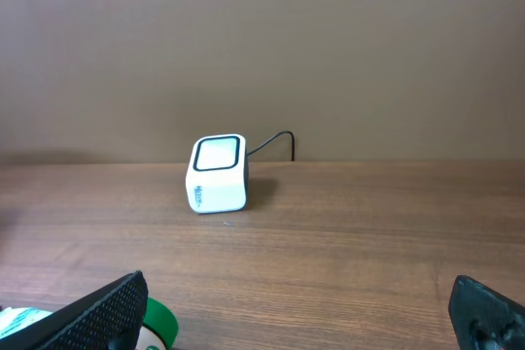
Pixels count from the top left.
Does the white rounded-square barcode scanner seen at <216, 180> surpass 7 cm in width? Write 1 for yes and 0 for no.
1
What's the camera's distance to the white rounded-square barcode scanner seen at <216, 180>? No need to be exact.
approx. 48 cm
